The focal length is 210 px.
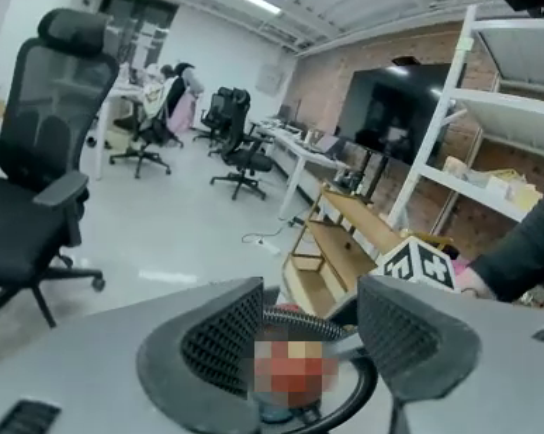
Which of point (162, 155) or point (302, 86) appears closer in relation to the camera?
point (162, 155)

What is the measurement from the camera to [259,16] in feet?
9.84

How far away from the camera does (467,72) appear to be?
3.306 ft

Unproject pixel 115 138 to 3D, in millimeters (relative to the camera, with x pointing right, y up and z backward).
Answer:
(-1992, 886, -2327)

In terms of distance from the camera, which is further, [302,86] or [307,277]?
[302,86]

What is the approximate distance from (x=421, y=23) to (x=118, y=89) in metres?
3.17

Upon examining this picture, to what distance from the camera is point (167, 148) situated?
3.13 meters

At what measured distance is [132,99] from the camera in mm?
1692

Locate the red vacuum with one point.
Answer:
[298,368]

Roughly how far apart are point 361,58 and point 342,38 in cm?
66.4

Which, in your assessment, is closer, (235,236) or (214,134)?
(235,236)

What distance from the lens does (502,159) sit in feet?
2.82

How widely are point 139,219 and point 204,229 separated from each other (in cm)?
49.3

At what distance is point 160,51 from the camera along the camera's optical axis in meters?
3.70

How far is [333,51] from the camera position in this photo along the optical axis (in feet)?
9.58

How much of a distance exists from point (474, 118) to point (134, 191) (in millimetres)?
2636

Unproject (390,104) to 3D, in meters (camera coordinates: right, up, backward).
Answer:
(0.907, 0.859, -1.333)

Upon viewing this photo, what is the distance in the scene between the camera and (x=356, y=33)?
2.13m
